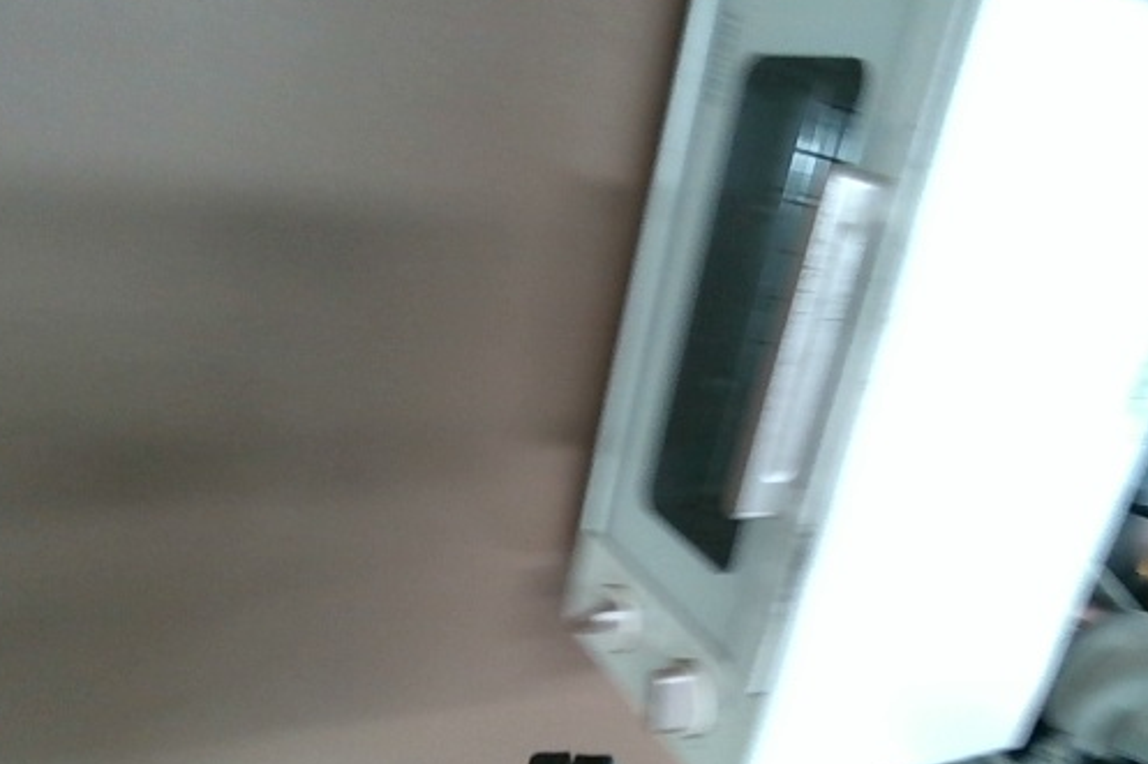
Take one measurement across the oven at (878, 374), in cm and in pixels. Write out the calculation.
Real size ≈ 27.8 cm
Opposite edges: (634, 267), (1133, 486)
Size in pixels = √((1133 − 634)² + (486 − 267)²) = 545 px
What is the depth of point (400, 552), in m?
0.50
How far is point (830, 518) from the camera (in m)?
0.35
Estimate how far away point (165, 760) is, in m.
0.47
